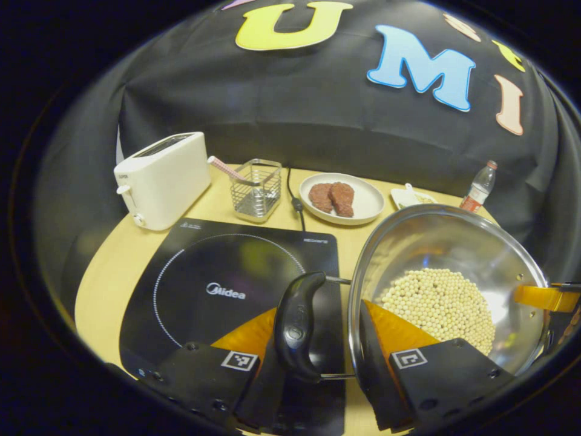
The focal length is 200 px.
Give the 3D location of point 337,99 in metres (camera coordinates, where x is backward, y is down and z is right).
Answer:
(-0.405, -0.354, 0.107)

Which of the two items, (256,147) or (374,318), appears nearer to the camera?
(374,318)

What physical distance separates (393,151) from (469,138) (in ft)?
0.971

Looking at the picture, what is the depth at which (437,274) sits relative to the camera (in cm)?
18.3

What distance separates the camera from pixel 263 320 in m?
0.113

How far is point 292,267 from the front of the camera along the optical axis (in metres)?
0.228

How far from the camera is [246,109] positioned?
1.475 feet

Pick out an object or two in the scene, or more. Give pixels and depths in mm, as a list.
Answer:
- pot [448, 290]: 162 mm
- cooktop [224, 284]: 207 mm

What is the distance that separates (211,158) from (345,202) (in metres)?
0.279

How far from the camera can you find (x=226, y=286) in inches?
8.10

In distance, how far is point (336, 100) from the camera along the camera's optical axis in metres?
0.408

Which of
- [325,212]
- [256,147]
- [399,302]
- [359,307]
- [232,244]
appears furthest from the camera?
[256,147]

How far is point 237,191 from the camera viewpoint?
13.22 inches

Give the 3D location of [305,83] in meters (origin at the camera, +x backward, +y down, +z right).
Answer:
(-0.388, -0.397, 0.020)

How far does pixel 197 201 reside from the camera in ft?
1.363

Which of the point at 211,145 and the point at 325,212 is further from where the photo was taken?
the point at 211,145

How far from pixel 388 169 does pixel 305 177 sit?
242 millimetres

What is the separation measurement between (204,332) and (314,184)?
0.400m
